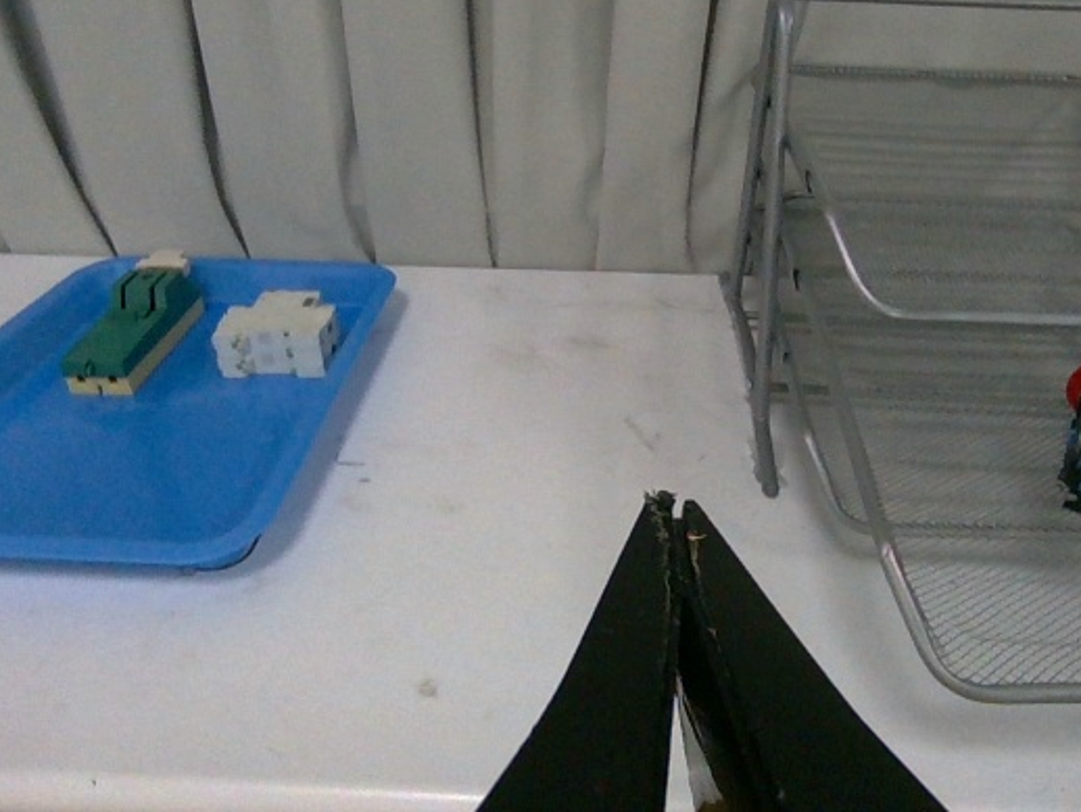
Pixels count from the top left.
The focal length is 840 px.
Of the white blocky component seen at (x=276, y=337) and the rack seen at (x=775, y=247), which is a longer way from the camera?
The white blocky component.
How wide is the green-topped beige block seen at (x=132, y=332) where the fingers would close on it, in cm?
5.9cm.
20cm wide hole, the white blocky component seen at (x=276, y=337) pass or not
Yes.
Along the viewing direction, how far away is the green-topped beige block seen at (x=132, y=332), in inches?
23.5in.
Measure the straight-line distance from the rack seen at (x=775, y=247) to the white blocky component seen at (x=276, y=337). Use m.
0.346m.
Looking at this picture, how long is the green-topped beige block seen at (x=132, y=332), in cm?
12.7cm.
